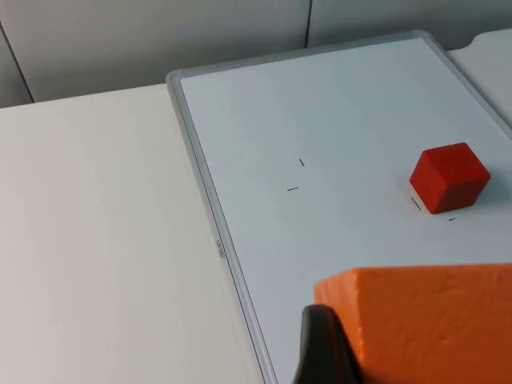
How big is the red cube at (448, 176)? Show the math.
Real span ~ 7.4 cm
Edge pixels: (430, 149), (468, 205)
Span in pixels = sqrt((468 - 430)**2 + (205 - 149)**2) = 68 px
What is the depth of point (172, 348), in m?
0.432
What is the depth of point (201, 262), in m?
0.486
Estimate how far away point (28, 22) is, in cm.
59.8
